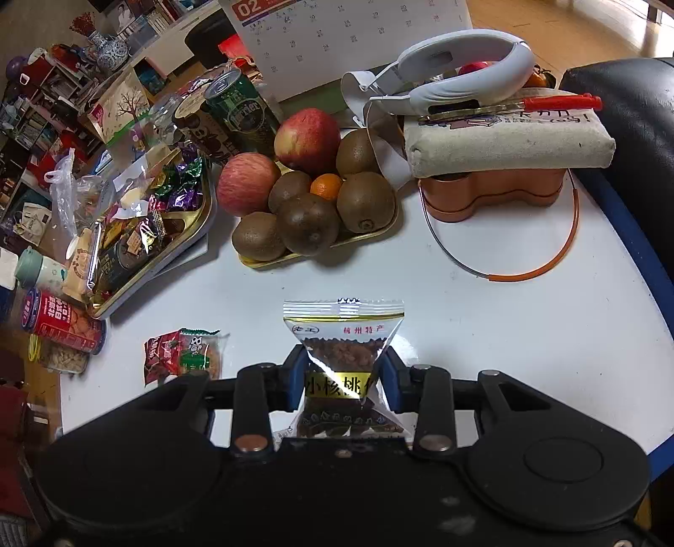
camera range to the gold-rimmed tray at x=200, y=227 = 346 millimetres
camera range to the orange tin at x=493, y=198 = 273 millimetres
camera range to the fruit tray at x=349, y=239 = 306 millimetres
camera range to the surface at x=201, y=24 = 1083 millimetres
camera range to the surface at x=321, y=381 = 131 millimetres
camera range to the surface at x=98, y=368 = 402 millimetres
